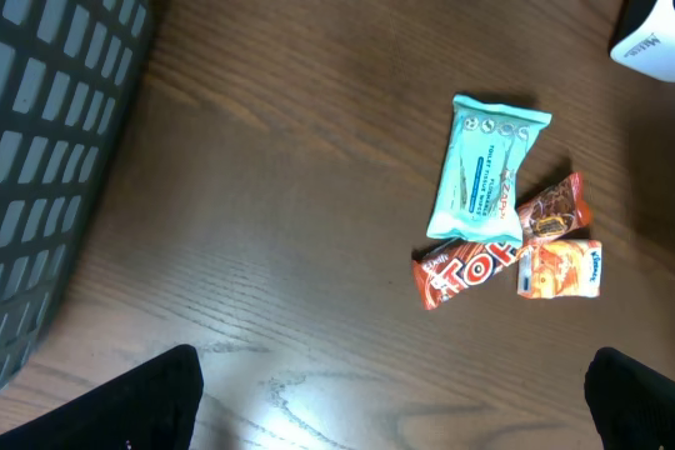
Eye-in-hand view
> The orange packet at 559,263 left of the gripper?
no
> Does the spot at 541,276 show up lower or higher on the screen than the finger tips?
higher
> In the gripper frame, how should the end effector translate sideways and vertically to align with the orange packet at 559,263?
right by 6.1 inches, then down by 4.8 inches
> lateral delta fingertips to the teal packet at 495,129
right by 3.5 inches
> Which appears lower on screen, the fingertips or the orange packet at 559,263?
the fingertips
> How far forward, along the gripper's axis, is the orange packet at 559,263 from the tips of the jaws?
9.8 inches
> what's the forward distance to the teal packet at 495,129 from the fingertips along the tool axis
10.9 inches
